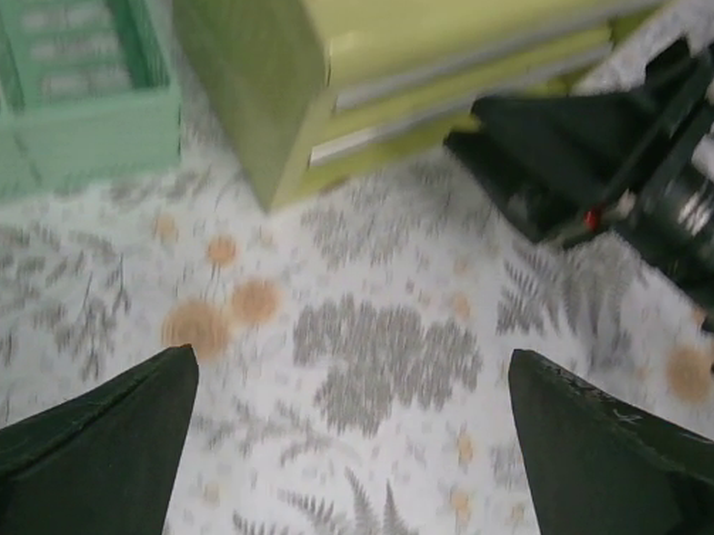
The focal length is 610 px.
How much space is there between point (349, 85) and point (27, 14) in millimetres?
257

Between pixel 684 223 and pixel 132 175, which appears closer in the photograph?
pixel 684 223

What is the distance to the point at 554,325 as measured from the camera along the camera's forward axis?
1.448 feet

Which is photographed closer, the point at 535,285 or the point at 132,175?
the point at 132,175

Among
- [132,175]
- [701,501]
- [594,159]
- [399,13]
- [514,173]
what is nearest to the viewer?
[701,501]

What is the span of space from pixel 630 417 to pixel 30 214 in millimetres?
362

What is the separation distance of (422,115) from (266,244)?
128 millimetres

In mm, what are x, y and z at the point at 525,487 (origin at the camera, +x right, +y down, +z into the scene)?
(113, 147, 403)

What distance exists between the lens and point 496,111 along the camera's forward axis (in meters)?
0.31

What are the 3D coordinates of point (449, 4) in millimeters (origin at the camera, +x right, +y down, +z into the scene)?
(39, -109, 257)

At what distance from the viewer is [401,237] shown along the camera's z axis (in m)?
0.43

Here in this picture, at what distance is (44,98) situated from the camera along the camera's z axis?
381mm

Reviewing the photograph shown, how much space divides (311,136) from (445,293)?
0.16 metres

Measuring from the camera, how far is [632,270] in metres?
0.47

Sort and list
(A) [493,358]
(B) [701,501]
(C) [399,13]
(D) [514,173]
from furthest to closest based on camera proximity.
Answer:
(A) [493,358]
(D) [514,173]
(C) [399,13]
(B) [701,501]

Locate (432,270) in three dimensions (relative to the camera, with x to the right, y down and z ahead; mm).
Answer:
(52, 2, 427)

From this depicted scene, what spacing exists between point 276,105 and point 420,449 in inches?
9.05

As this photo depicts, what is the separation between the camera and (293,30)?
255 mm

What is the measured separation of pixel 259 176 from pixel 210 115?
0.07m

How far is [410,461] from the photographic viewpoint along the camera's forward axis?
15.22 inches

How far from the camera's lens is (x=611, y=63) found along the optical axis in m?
0.52

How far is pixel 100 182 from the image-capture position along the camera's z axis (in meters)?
0.38

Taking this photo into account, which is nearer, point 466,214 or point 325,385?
point 325,385
